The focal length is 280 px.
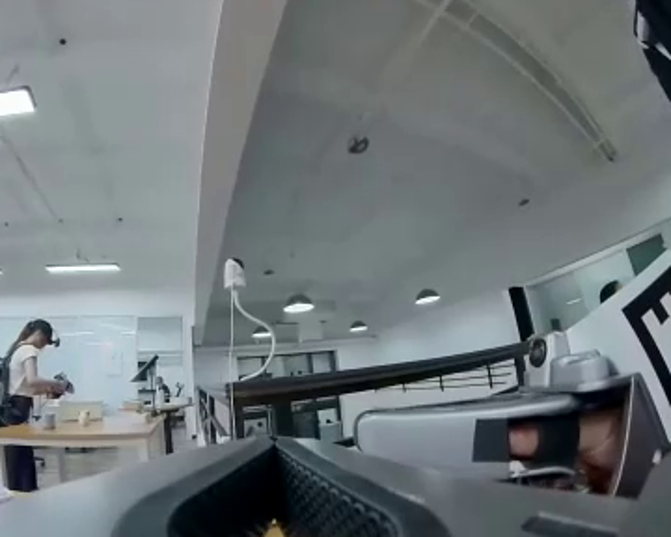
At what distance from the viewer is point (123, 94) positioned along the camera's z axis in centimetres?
201.2

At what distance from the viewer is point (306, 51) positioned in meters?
2.158

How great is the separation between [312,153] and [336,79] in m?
0.954

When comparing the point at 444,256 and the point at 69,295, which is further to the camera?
the point at 444,256

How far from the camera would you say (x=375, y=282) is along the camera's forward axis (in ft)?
23.389

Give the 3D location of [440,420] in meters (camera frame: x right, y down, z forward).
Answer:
(0.047, 0.063, 0.109)

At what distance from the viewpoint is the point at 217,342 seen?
5693mm

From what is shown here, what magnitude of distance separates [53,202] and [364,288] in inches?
255.13

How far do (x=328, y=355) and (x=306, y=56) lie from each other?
5839mm

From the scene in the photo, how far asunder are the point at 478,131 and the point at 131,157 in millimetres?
4238

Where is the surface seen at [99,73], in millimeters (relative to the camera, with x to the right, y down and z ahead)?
(-1960, -1856, 1714)

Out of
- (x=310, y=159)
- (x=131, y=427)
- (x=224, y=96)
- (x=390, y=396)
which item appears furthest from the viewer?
(x=390, y=396)

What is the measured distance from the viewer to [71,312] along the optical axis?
362.5 centimetres

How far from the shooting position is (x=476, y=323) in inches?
246.35

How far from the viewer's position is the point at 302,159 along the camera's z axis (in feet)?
10.884

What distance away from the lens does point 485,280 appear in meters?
6.190

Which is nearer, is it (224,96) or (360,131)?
(224,96)

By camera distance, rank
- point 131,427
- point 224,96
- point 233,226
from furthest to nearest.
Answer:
1. point 233,226
2. point 131,427
3. point 224,96

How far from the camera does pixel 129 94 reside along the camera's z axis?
203.6cm

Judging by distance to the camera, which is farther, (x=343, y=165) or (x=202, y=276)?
(x=343, y=165)

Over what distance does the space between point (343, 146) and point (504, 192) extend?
3.078 meters

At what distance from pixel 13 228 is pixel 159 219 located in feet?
8.708

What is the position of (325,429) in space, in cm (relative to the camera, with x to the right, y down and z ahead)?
(-14.4, 458.4, 728.0)
